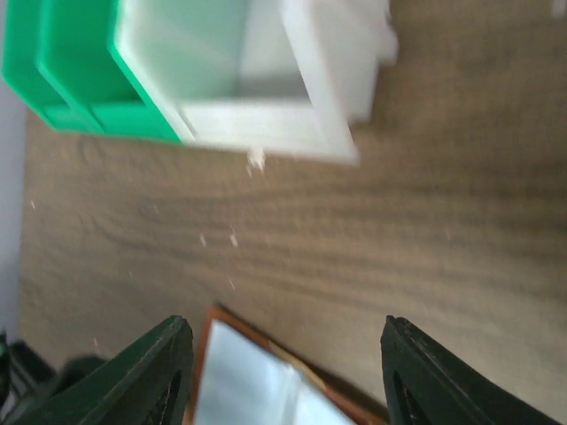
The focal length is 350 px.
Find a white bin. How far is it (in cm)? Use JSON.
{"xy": [275, 75], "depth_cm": 21.2}
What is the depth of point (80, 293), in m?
0.393
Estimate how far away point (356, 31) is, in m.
0.133
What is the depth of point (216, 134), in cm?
19.6
